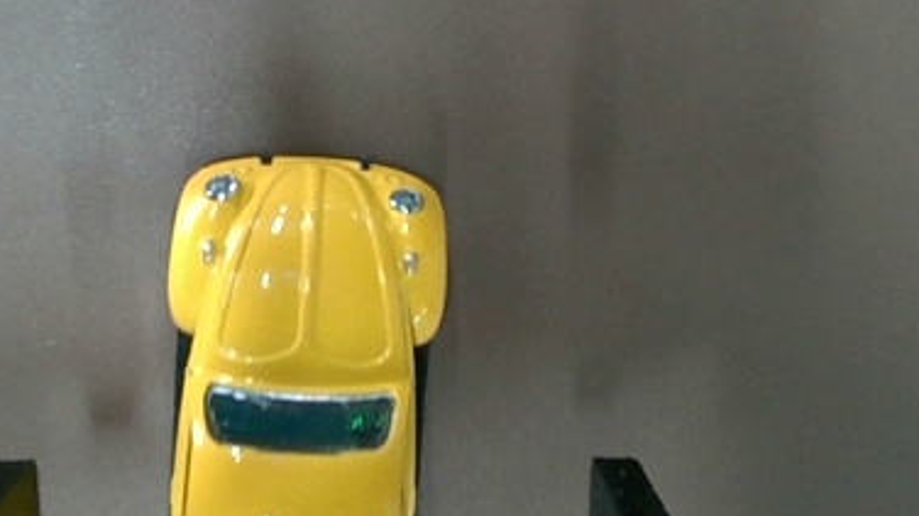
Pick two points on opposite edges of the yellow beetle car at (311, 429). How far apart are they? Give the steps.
Actual size ≈ 3.9 cm
Endpoints: (176, 425), (415, 433)
Size in the image = sqrt((415 - 176)^2 + (433 - 425)^2) = 239 px
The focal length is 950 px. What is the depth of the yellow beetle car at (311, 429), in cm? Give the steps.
Distance from the camera = focal length * actual size / size in the image = 950 * 3.9 / 239 = 15.5 cm
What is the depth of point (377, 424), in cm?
15.2
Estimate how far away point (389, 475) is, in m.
0.152
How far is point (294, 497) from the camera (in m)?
0.149
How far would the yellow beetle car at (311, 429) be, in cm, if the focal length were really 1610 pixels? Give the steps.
Distance from the camera = focal length * actual size / size in the image = 1610 * 3.9 / 239 = 26.3 cm
